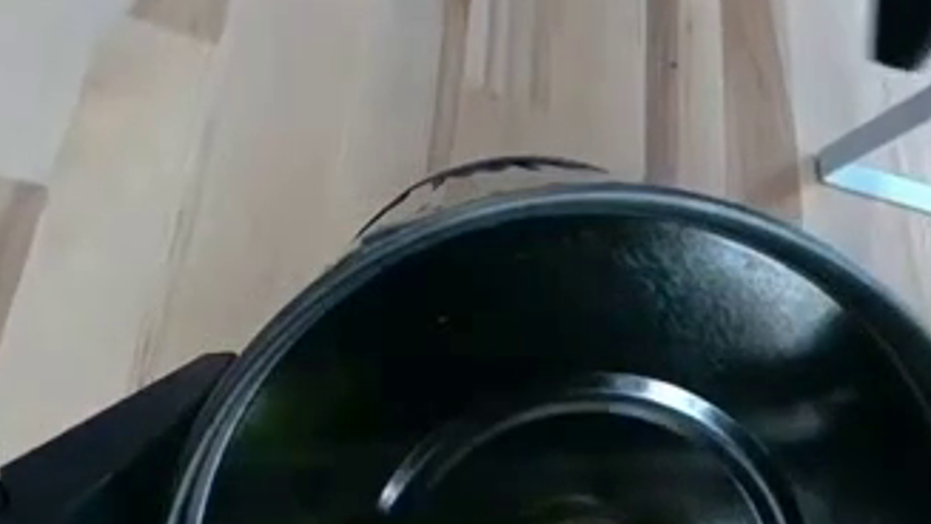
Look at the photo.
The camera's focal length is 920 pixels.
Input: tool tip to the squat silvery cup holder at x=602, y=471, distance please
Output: about 3.2 cm
